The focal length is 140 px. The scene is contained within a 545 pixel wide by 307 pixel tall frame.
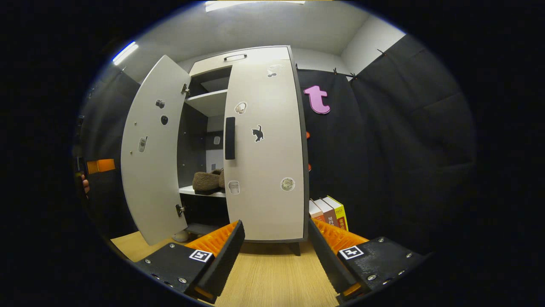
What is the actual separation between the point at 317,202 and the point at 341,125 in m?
0.68

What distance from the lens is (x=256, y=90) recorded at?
44.0cm

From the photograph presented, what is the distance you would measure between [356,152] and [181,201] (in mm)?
1119

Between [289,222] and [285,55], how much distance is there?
776mm

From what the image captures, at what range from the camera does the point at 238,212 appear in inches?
16.13

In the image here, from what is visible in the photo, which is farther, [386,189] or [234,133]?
[386,189]

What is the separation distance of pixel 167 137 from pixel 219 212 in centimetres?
49.7

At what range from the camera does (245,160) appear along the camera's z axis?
420mm

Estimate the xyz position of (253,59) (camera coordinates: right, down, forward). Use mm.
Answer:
(-93, -508, 465)

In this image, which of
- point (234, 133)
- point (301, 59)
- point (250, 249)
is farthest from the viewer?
point (301, 59)

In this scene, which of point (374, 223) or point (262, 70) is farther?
point (374, 223)

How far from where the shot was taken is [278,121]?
0.42 metres

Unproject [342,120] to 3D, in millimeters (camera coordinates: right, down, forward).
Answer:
(514, -307, 890)

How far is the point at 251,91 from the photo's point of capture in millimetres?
440

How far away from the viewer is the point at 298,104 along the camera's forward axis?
0.42 m

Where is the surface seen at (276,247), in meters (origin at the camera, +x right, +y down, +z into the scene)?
(0.015, 0.464, 0.486)

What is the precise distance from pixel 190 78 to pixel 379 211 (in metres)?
1.50

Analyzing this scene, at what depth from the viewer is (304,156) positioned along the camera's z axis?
41.0 cm

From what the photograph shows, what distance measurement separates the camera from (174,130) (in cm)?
44.7

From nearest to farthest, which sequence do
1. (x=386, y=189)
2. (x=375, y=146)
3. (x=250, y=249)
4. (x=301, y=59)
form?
(x=250, y=249)
(x=386, y=189)
(x=375, y=146)
(x=301, y=59)

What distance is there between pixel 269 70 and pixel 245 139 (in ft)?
1.13

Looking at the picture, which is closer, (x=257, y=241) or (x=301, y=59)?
(x=257, y=241)

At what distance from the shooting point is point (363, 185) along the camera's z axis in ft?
2.75
